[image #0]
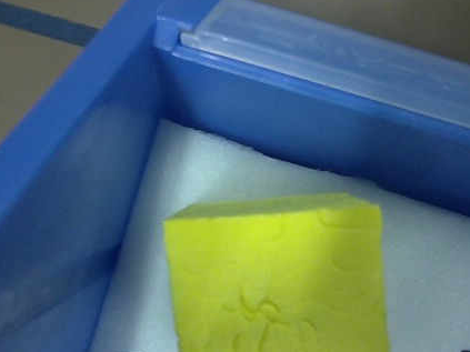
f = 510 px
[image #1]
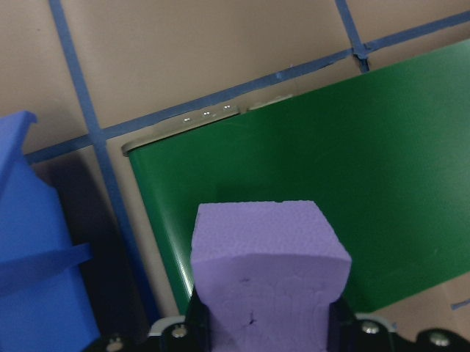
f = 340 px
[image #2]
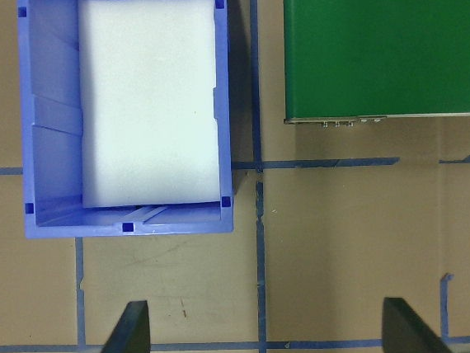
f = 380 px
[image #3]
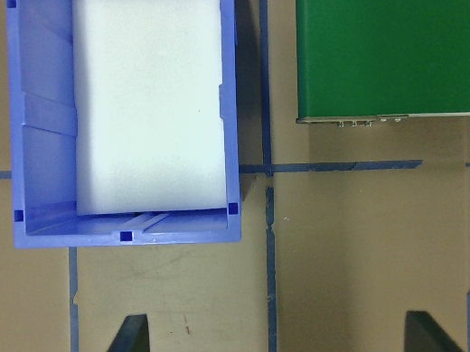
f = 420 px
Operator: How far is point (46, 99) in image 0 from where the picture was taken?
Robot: 12.5 centimetres
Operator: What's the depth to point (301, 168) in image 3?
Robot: 50.3 centimetres
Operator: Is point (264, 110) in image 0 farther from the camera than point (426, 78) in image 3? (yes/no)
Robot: no
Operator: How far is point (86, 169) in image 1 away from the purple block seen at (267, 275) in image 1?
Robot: 20.8 centimetres
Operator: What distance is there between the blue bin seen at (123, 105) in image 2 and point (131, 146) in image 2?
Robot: 5.1 centimetres
